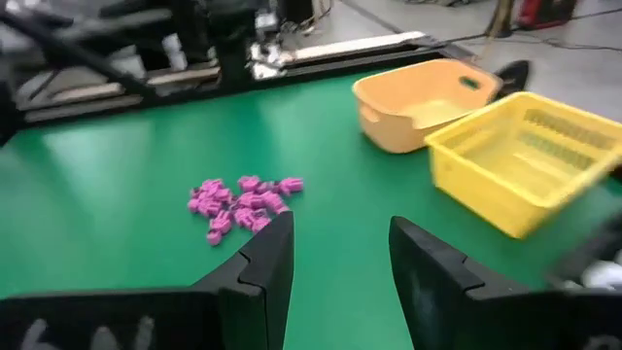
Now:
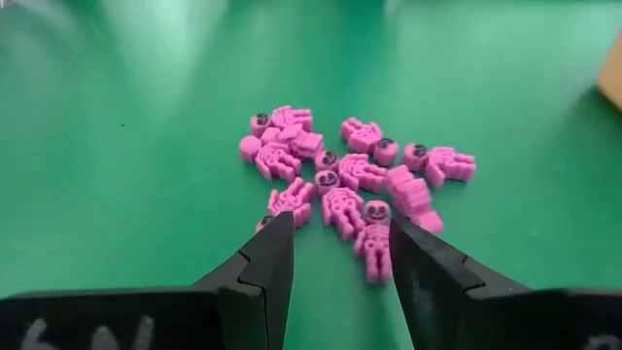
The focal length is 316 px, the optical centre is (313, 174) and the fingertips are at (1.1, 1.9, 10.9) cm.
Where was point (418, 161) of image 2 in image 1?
[276, 188]
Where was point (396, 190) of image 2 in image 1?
[268, 202]
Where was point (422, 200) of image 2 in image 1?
[281, 204]
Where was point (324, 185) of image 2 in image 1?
[234, 209]
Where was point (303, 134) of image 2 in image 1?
[219, 190]
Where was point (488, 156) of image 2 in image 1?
[312, 176]
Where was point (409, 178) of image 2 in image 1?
[273, 196]
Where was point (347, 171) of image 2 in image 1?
[244, 201]
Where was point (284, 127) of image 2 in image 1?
[209, 190]
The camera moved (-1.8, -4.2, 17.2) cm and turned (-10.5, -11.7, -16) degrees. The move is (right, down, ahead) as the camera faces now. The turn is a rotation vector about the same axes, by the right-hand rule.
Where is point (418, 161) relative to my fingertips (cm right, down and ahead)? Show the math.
Match in image 1: (276, 188)
Lens distortion: small
With the camera's turn undone = (276, 188) rotated by (10.5, 11.7, 16) degrees = (346, 129)
Shift in x = 346 - 418 = -72 px
Pixels from centre = 346 - 313 = 33 px
Depth = (focal length × move right - pixels from centre × move ahead) / shift = (316 × (-1.8) - 33 × 17.2) / (-72) = (-568.8 - 567.6) / (-72) = -1136.4 / (-72) = 15.8 cm
Right of the camera = (x - centre x) × depth / focal length = (418 - 313) × 15.8 / 316 = 5.2 cm
Down from the camera = (y - centre y) × depth / focal length = (161 - 174) × 15.8 / 316 = -0.7 cm
Offset = (right, down, depth) - fingertips = (5.2, -0.7, 15.8) - (1.1, 1.9, 10.9) = (4.1, -2.6, 4.9) cm
If I closed now, would that point be between the fingertips? no
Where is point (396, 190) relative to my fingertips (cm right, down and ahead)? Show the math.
Match in image 1: (268, 202)
Lens distortion: small
With the camera's turn undone = (268, 202) rotated by (10.5, 11.7, 16) degrees = (334, 140)
Shift in x = 334 - 396 = -62 px
Pixels from centre = 334 - 313 = 21 px
Depth = (focal length × move right - pixels from centre × move ahead) / shift = (316 × (-1.8) - 21 × 17.2) / (-62) = (-568.8 - 361.2) / (-62) = -930 / (-62) = 15.0 cm
Right of the camera = (x - centre x) × depth / focal length = (396 - 313) × 15.0 / 316 = 3.9 cm
Down from the camera = (y - centre y) × depth / focal length = (190 - 174) × 15.0 / 316 = 0.8 cm
Offset = (right, down, depth) - fingertips = (3.9, 0.8, 15.0) - (1.1, 1.9, 10.9) = (2.8, -1.1, 4.1) cm
If I closed now, would that point be between the fingertips? no
